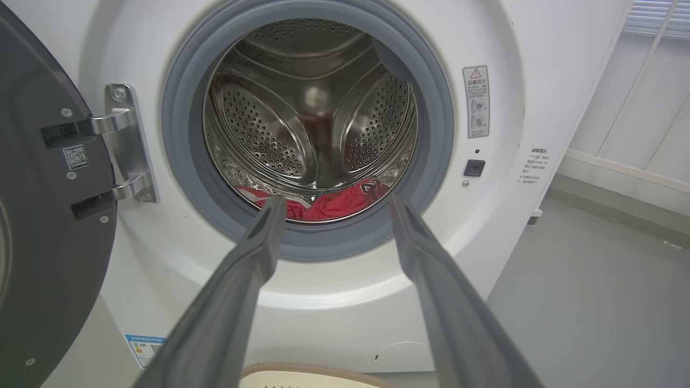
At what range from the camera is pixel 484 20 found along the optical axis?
0.856ft

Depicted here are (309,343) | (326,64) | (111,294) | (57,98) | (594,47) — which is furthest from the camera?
(326,64)

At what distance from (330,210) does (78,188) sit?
0.376m

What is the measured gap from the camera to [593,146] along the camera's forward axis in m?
1.465

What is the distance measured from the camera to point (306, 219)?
0.505 m

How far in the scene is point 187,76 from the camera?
10.85 inches

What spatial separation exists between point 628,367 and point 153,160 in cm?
109.7

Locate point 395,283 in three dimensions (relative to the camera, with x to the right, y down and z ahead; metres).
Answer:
(0.085, 0.156, 0.425)

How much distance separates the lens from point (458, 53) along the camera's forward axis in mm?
279

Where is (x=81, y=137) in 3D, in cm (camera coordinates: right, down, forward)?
(-25.1, -4.7, 24.5)

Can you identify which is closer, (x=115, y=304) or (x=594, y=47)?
(x=594, y=47)

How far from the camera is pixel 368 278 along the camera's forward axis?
433 mm

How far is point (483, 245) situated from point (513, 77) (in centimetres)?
23.0

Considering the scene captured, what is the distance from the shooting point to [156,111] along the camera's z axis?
0.959 ft

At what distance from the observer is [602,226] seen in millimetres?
1179

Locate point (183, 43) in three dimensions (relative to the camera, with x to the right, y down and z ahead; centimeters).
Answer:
(-16.1, -14.4, 26.3)

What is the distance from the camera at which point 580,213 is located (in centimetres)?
127.9

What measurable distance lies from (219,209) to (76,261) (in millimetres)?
152

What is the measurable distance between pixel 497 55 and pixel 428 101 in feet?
0.273

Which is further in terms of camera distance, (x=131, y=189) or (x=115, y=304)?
(x=115, y=304)

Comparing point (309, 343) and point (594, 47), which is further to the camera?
point (309, 343)

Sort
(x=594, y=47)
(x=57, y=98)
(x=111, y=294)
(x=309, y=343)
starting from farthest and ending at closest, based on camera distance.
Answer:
(x=309, y=343)
(x=111, y=294)
(x=594, y=47)
(x=57, y=98)

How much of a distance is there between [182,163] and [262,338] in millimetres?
333
